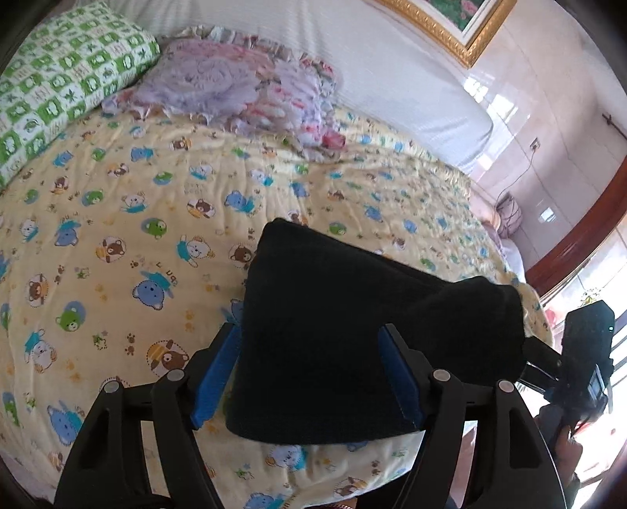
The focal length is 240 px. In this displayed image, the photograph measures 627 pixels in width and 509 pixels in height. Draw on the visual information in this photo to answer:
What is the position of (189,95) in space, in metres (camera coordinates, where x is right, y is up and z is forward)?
(-0.202, 0.285, 0.300)

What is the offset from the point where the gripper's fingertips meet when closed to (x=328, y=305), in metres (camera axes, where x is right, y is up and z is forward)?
(0.014, 0.006, 0.033)

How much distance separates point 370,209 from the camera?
356 millimetres

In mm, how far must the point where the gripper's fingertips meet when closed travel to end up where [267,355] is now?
35

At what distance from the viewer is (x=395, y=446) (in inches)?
6.34

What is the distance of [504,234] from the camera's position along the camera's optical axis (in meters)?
1.359

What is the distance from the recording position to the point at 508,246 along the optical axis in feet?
3.991

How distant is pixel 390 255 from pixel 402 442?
0.735 ft

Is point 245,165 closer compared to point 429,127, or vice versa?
point 245,165

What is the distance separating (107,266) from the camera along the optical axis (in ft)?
0.499

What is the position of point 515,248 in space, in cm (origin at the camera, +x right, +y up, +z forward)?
(144.5, 10.4, 122.6)

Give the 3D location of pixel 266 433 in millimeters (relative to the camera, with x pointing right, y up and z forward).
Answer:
(-25, -100, 115)

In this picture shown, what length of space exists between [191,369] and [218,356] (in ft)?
0.044

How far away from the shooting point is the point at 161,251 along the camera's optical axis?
18.6cm

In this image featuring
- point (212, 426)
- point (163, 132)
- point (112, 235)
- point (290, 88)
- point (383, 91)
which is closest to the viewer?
point (212, 426)

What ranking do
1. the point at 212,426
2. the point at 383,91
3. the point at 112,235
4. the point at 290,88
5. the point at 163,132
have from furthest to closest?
the point at 383,91, the point at 290,88, the point at 163,132, the point at 112,235, the point at 212,426

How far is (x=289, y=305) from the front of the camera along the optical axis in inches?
6.32

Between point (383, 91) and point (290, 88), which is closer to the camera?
point (290, 88)

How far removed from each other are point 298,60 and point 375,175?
346 mm

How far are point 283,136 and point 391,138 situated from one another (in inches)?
14.46

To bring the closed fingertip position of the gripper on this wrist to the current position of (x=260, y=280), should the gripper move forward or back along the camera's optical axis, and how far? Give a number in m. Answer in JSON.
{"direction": "forward", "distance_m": 0.045}

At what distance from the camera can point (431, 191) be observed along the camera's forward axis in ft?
1.763

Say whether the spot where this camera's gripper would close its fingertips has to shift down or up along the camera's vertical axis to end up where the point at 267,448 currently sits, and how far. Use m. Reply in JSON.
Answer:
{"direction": "down", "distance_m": 0.101}

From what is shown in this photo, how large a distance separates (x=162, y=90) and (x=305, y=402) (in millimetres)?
478

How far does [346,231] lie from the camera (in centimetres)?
30.9

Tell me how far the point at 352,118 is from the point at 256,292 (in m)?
0.538

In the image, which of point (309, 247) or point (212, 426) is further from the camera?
point (309, 247)
